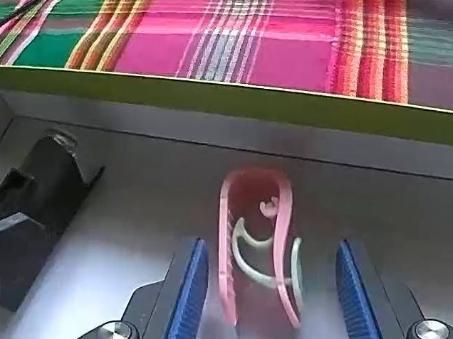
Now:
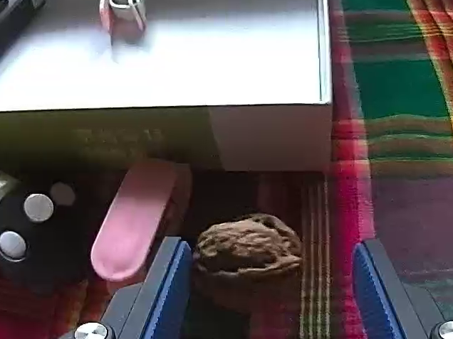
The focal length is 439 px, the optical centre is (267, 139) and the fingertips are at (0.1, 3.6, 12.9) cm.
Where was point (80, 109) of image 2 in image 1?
out of view
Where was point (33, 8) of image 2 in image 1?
[83, 185]
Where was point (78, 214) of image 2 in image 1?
out of view
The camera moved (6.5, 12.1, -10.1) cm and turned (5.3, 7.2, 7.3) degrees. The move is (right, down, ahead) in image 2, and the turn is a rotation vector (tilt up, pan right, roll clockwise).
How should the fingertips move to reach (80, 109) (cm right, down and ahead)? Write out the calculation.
Same point in image 1: out of view, so can't triangulate
Depth by eye ≈ 13.6 cm
Right of the camera ≈ -6.2 cm
Down from the camera ≈ -1.0 cm
From the fingertips = (right, down, depth) - fingertips = (-6.2, -1.0, 13.6) - (0.1, 3.6, 12.9) = (-6.3, -4.6, 0.7) cm
Between the fingers? no
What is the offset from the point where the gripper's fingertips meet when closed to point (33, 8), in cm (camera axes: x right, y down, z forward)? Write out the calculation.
Same point in image 1: (83, 185)
Lens distortion: too large to triangulate
Depth by eye ≈ 23.9 cm
Right of the camera ≈ -14.7 cm
Down from the camera ≈ -8.3 cm
From the fingertips = (right, down, depth) - fingertips = (-14.7, -8.3, 23.9) - (0.1, 3.6, 12.9) = (-14.8, -11.9, 11.0) cm
Between the fingers? no
